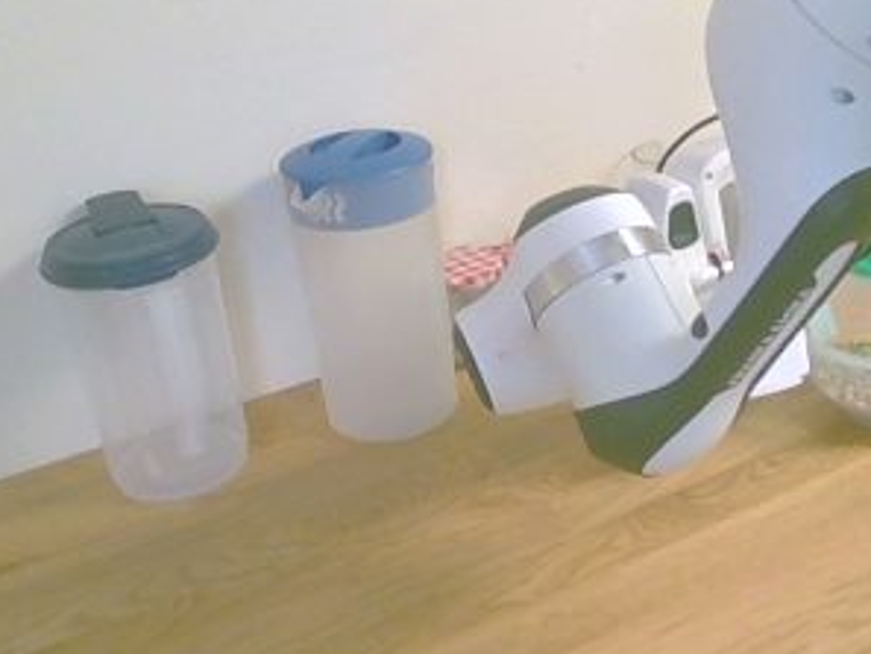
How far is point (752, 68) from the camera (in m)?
0.525
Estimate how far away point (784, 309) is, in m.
0.581
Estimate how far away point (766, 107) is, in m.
0.528
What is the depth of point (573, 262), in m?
0.684
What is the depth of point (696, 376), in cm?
62.4
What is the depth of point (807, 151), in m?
0.530
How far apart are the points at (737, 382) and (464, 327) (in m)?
0.204
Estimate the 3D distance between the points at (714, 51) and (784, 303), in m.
0.130
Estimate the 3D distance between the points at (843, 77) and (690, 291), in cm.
21.8
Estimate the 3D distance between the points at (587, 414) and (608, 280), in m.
0.080
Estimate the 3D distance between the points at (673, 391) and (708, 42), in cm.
19.6
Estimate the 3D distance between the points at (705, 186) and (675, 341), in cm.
16.7
